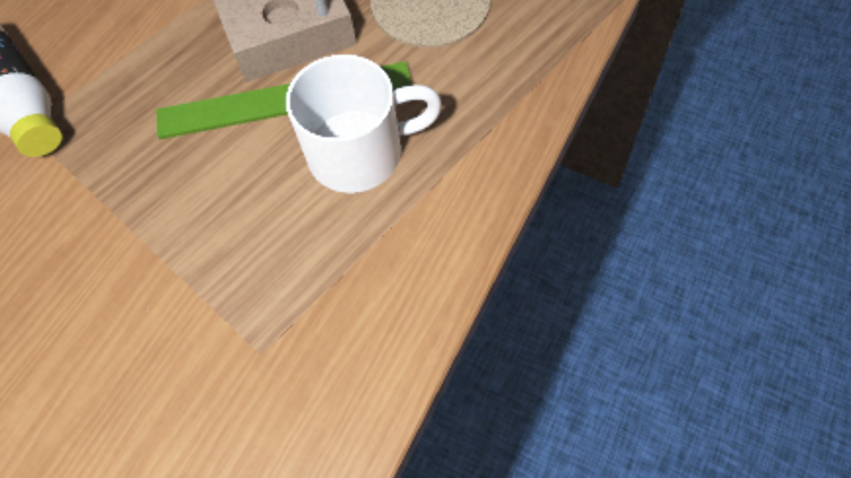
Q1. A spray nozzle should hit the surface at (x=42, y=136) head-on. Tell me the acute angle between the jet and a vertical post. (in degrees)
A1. 88

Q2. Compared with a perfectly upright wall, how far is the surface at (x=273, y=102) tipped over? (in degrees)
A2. 89

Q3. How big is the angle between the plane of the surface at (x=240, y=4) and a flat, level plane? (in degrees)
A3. 0

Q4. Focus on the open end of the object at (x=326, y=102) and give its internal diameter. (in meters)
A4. 0.067

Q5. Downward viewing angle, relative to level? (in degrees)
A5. 64

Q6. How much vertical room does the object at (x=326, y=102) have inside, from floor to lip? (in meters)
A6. 0.064

